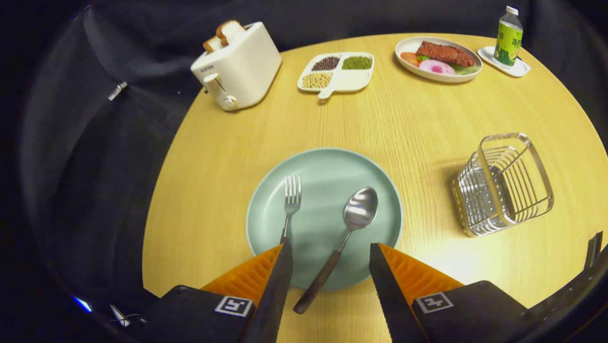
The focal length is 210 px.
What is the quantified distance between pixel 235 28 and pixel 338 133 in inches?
14.42

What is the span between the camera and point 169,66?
569mm

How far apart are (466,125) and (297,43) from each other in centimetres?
53.3

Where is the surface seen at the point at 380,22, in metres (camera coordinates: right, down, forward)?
(0.198, -0.484, 0.430)

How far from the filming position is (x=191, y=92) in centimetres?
71.7

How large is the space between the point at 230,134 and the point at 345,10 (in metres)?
0.478

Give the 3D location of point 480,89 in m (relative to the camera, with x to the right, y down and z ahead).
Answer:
(0.328, -0.179, 0.270)

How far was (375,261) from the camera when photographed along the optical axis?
4.90 inches

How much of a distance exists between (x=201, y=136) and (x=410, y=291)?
52.8cm

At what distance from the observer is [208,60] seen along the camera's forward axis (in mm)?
335

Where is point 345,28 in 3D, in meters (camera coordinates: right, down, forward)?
(0.101, -0.465, 0.469)

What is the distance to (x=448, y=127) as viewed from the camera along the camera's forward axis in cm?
26.3

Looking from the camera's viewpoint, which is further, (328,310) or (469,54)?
(469,54)

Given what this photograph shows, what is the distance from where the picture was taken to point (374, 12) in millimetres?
396

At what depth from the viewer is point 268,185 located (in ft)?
0.992

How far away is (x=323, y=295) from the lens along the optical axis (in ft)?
0.712

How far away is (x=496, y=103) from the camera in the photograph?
0.244 m

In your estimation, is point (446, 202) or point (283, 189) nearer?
point (446, 202)

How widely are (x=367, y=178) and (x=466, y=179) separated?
128 mm

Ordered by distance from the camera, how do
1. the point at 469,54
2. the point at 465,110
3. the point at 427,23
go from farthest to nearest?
the point at 427,23, the point at 469,54, the point at 465,110

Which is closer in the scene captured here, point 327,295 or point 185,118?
point 327,295

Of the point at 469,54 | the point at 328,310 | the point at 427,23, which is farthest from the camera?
the point at 427,23

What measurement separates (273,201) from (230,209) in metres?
0.090
